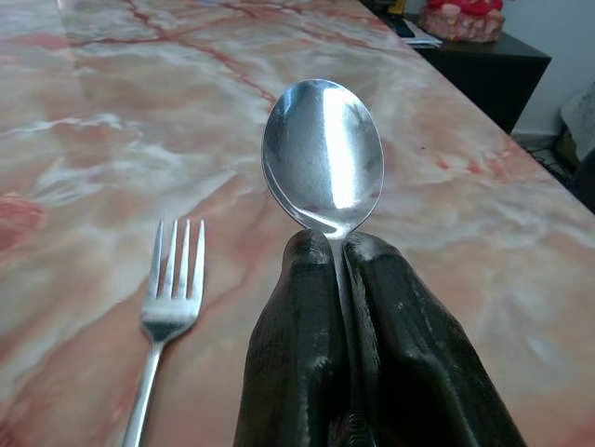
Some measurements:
Between the point at column 493, row 229 and the steel spoon @ column 324, row 154, which is at greater depth?
=> point at column 493, row 229
Next: the point at column 249, row 304 or the point at column 168, row 360, which is closer to the camera?
=> point at column 168, row 360
Relative to the camera, is the point at column 116, row 111 farther off than the point at column 498, row 345? True or false?
=> True
Tell me the distance from the camera to the point at column 85, row 209. (Unit: millimetres) A rough figure will do. Leave out the unit.
=> 198
